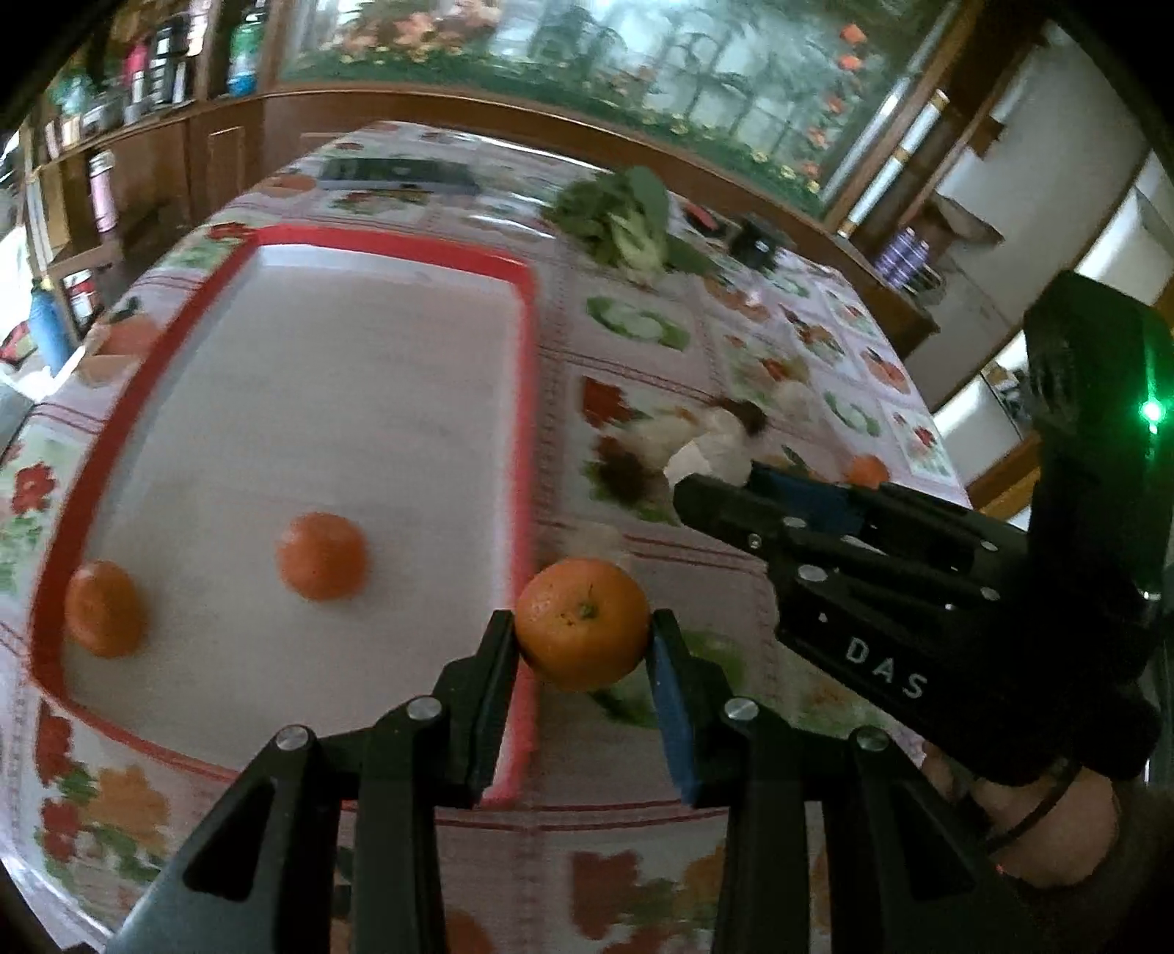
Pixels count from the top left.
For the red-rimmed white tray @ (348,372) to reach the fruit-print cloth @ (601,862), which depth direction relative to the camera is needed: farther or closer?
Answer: closer
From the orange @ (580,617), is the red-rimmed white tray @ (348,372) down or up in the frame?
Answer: up
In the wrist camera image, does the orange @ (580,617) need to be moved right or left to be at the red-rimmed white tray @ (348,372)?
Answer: left
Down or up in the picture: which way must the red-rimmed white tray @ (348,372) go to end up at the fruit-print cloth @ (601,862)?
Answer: down
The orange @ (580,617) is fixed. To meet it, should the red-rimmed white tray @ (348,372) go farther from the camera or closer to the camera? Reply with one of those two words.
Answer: closer
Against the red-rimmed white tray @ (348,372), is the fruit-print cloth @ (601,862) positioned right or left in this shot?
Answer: right
